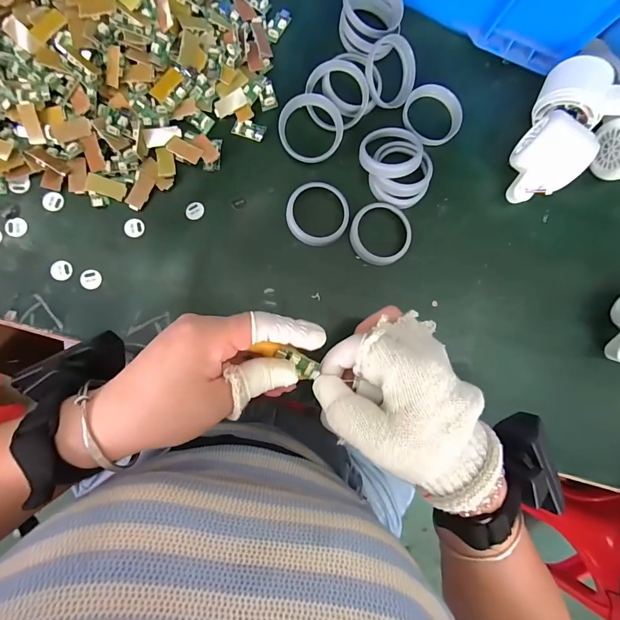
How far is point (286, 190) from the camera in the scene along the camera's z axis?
13.65 inches

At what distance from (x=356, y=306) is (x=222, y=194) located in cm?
16.0

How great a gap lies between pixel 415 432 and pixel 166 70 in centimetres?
36.4

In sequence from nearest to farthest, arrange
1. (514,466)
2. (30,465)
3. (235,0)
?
(30,465) → (514,466) → (235,0)

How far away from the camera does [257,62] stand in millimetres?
351

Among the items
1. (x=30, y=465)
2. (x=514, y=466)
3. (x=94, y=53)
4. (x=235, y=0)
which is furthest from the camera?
(x=235, y=0)

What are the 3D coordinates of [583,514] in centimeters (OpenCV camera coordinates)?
(60.0, 44.8, 81.0)

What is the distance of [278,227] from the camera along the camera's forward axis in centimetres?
34.6

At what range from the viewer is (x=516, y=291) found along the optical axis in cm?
37.4

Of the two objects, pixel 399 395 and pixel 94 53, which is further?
pixel 94 53

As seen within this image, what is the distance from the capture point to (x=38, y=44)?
308 mm

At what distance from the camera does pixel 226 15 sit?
1.158 ft

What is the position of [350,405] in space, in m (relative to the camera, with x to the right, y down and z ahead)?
(0.025, 0.059, 0.231)

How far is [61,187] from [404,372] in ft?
1.06

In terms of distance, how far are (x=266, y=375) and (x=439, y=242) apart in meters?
0.23

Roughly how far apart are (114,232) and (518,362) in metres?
0.40

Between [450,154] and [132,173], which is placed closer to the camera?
[132,173]

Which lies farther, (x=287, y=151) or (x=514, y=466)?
(x=287, y=151)

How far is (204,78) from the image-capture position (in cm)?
33.7

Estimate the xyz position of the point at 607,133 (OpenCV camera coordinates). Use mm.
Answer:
(300, -177, 371)

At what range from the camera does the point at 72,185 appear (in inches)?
12.64

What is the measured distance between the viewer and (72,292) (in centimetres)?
31.4

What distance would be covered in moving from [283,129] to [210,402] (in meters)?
0.26
